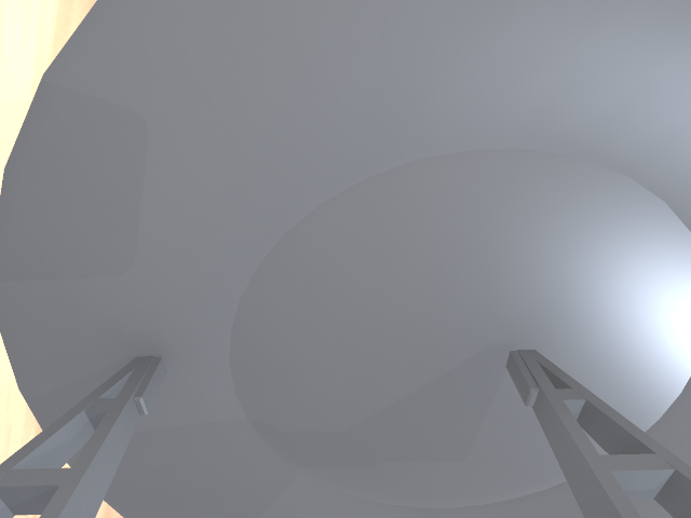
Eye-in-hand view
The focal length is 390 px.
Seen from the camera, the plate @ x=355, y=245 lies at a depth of 101 millimeters.
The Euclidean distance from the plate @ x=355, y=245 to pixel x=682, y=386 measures 116 millimeters.
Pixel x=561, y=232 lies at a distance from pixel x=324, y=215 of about 60 millimeters.
